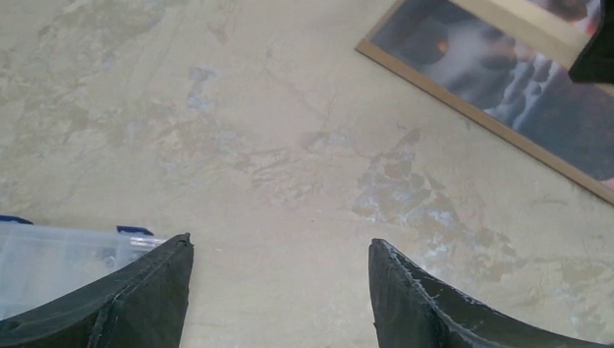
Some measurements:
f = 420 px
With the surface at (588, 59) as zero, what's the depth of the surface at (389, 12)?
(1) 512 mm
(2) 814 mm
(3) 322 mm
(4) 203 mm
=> 4
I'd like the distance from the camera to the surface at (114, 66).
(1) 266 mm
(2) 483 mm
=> 2
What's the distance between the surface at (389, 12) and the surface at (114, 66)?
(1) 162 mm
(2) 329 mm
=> 2
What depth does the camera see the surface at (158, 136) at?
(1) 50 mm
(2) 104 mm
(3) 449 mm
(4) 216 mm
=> 3
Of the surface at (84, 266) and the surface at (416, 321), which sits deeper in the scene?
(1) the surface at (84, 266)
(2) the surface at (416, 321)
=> 1
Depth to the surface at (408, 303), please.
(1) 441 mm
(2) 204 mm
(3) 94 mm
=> 3
